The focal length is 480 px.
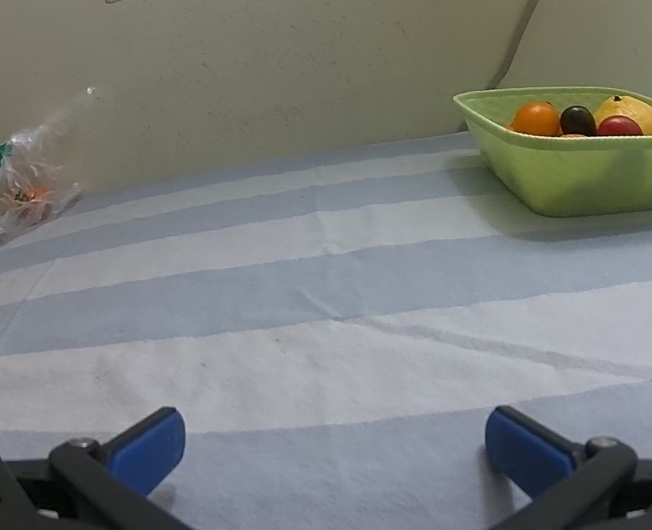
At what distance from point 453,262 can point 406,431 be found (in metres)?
0.110

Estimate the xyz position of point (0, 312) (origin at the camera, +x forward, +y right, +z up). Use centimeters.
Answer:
(28.8, -23.5, -3.0)

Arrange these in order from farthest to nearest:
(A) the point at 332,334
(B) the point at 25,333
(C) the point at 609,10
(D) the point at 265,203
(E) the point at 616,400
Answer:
(C) the point at 609,10
(D) the point at 265,203
(B) the point at 25,333
(A) the point at 332,334
(E) the point at 616,400

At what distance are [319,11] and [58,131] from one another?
308 millimetres

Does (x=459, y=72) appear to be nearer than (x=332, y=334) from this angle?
No

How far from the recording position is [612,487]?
0.068 meters

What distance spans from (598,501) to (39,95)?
1.894 feet

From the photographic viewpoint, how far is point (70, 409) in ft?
0.630

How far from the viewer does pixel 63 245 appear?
1.234 ft

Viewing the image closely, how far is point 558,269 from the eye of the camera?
0.221 meters

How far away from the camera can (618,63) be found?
436mm

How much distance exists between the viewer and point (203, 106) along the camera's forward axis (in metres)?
0.468

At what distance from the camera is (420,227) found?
280 mm

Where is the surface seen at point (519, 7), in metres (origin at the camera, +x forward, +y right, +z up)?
(0.414, 0.195, 0.268)

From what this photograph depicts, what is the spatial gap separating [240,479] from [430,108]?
425mm

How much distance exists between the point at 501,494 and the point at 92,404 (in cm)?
17.3

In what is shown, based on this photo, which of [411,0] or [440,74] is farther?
[440,74]

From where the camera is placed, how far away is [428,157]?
0.402m

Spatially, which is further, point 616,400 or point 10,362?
point 10,362

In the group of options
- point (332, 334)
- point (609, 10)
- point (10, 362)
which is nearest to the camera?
point (332, 334)

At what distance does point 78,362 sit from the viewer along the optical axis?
0.222m

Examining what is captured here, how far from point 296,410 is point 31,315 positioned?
0.698ft

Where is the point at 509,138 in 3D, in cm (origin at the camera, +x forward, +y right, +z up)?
(25.0, 10.2, 7.2)
